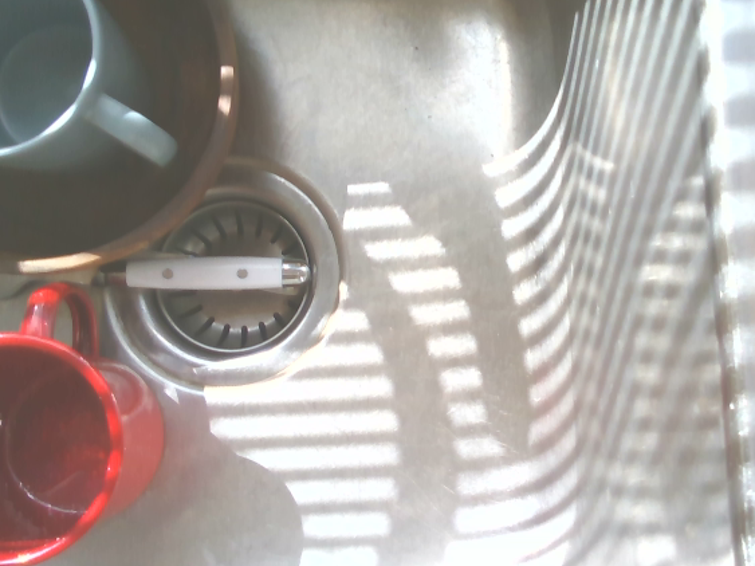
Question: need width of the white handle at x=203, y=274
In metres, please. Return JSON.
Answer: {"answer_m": 0.016}

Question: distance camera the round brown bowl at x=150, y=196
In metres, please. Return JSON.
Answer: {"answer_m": 0.373}

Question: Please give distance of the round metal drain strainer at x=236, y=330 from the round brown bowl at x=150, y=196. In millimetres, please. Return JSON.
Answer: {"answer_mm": 87}

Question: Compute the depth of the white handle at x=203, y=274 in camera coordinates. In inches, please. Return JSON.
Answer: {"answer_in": 15.5}

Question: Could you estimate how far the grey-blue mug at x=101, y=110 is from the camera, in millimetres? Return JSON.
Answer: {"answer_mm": 317}

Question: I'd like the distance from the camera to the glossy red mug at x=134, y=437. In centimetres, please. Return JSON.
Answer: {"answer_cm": 33.9}

